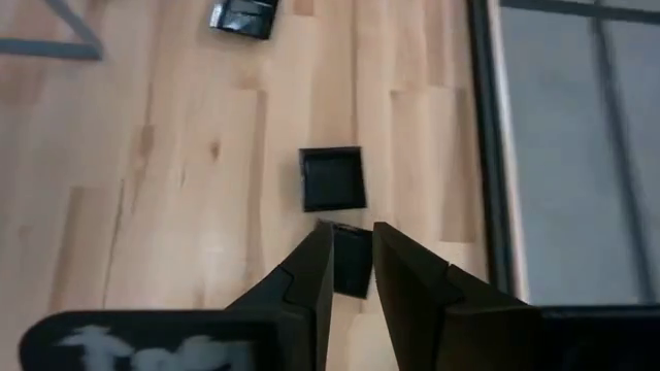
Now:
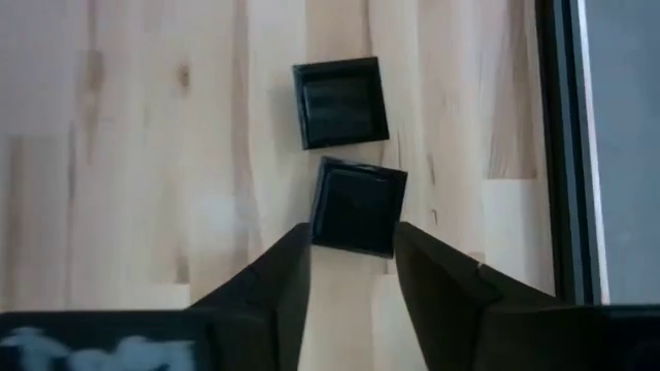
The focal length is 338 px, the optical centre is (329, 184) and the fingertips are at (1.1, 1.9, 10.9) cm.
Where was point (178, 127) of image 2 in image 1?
[206, 188]
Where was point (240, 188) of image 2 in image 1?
[251, 238]
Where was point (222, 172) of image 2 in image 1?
[237, 226]
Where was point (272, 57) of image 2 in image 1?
[283, 140]
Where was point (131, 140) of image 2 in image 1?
[168, 196]
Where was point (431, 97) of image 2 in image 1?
[399, 178]
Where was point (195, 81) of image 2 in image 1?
[222, 154]
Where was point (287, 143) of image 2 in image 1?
[289, 206]
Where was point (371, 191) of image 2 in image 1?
[353, 245]
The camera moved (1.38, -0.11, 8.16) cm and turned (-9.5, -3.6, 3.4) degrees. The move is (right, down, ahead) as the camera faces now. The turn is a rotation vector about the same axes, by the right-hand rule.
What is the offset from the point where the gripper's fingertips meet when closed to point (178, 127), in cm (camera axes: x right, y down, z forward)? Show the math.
Same point in image 1: (206, 188)
Lens distortion: small
Without the rotation = (206, 188) rotated by (9.5, 3.6, -3.4) degrees = (227, 139)
Parallax in x = 227 - 178 = 49 px
Pixels from centre = 227 - 329 = -102 px
Depth = (focal length × move right - pixels from centre × move ahead) / parallax = (338 × 1.38 - (-102) × 8.16) / 49 = (466.44 - (-832.32)) / 49 = 1298.76 / 49 = 26.5 cm
Right of the camera = (x - centre x) × depth / focal length = (178 - 329) × 26.5 / 338 = -11.8 cm
Down from the camera = (y - centre y) × depth / focal length = (127 - 184) × 26.5 / 338 = -4.5 cm
Offset = (right, down, depth) - fingertips = (-11.8, -4.5, 26.5) - (1.1, 1.9, 10.9) = (-12.9, -6.4, 15.6) cm
Would closing now pinch that exact spot? no
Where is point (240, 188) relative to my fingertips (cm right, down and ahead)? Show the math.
Same point in image 1: (251, 238)
Lens distortion: small
Without the rotation = (251, 238) rotated by (9.5, 3.6, -3.4) degrees = (276, 185)
Parallax in x = 276 - 240 = 36 px
Pixels from centre = 276 - 329 = -53 px
Depth = (focal length × move right - pixels from centre × move ahead) / parallax = (338 × 1.38 - (-53) × 8.16) / 36 = (466.44 - (-432.48)) / 36 = 898.92 / 36 = 25.0 cm
Right of the camera = (x - centre x) × depth / focal length = (240 - 329) × 25.0 / 338 = -6.6 cm
Down from the camera = (y - centre y) × depth / focal length = (188 - 184) × 25.0 / 338 = 0.3 cm
Offset = (right, down, depth) - fingertips = (-6.6, 0.3, 25.0) - (1.1, 1.9, 10.9) = (-7.7, -1.6, 14.1) cm
Would closing now pinch that exact spot? no
